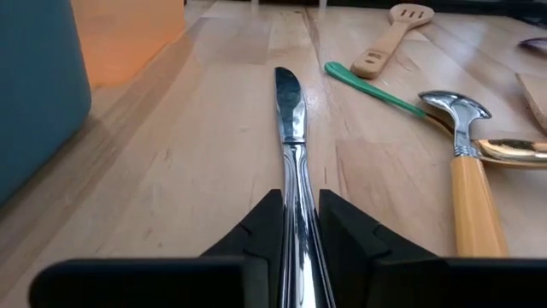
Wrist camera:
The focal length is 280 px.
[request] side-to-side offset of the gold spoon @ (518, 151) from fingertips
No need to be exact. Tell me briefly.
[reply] It's 5 in to the right.
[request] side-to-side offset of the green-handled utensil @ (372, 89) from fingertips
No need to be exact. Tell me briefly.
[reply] It's 3 in to the right.
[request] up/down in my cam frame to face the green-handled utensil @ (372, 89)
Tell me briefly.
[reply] Go up to aim at the green-handled utensil @ (372, 89).
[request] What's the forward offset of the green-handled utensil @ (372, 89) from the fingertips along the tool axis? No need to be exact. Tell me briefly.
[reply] About 6 in, forward only.
